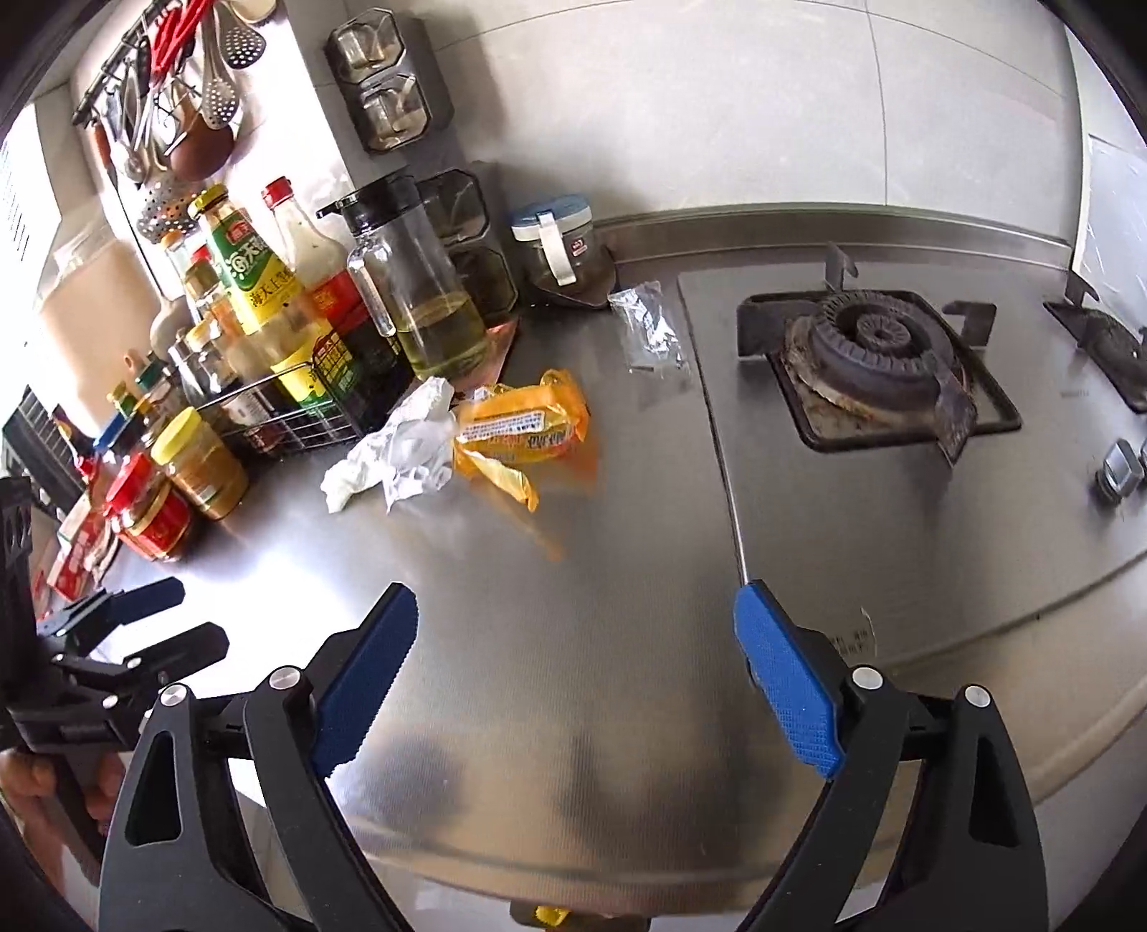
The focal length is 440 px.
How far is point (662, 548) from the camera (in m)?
0.227
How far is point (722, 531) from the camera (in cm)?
22.4
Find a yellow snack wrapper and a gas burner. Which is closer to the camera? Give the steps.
Yellow snack wrapper: pixel (539, 422), depth ≈ 27.1 cm
Gas burner: pixel (869, 370), depth ≈ 23.4 cm
Compare the depths: 23.4 < 27.1
Answer: gas burner
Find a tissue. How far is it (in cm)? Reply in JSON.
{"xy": [408, 454], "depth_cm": 28.2}
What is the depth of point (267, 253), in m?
0.260
